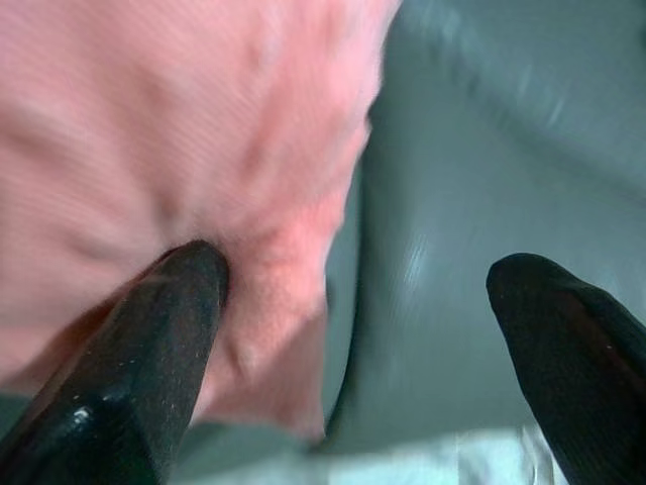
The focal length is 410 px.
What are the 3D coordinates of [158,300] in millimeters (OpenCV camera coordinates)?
(-28, 10, 70)

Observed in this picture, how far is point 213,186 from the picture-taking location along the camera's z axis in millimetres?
84

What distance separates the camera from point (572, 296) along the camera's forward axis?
0.076 metres

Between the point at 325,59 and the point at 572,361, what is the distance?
0.244ft

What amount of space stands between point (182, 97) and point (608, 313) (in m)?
0.081

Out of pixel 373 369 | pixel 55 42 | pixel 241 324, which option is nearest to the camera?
pixel 55 42

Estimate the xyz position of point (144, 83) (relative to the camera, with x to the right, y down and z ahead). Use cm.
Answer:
(-2.8, -2.5, 6.3)

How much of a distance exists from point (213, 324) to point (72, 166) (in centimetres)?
4.4

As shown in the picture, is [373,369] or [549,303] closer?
[549,303]

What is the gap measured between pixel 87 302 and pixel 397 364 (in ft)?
0.519

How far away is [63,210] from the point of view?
66 mm

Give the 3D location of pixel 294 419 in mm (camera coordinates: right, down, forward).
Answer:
(-8, 50, 115)

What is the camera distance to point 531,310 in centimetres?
8.7

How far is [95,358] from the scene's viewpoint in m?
0.060

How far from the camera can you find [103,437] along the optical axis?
0.056 m

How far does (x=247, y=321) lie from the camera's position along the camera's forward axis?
0.104m

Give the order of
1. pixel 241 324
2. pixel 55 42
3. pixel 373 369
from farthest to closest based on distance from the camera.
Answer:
pixel 373 369, pixel 241 324, pixel 55 42

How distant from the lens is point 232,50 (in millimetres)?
67

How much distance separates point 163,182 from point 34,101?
23 millimetres

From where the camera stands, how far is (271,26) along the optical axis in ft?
0.230

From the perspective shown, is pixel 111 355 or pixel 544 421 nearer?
pixel 111 355

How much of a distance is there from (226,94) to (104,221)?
0.101 feet

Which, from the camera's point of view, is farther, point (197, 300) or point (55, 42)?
point (197, 300)
